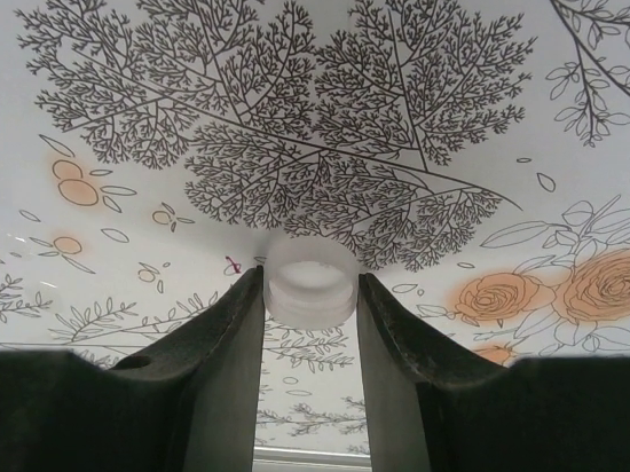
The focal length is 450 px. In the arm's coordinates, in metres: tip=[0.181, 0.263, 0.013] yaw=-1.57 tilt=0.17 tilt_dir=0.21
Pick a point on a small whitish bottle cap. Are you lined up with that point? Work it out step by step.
Small whitish bottle cap: pixel (309, 282)
Spot straight below the gripper: (312, 280)
Error right in the picture ~ -0.001 m
Error up in the picture ~ 0.001 m
Picture right, in the arm's axes = (cos(yaw), sin(yaw)) = (cos(-1.57), sin(-1.57)) = (0.001, -1.000)
Picture up, in the arm's axes = (-sin(yaw), cos(yaw)) = (1.000, 0.001)
Move = error right * picture right + error up * picture up = -0.001 * (0.001, -1.000) + 0.001 * (1.000, 0.001) = (0.001, 0.001) m
Target = tip + move = (0.181, 0.263) + (0.001, 0.001) = (0.182, 0.264) m
Distance to move = sqrt(0.001**2 + 0.001**2) = 0.001 m
Lined up (within 0.02 m)? 0.001 < 0.02, so yes
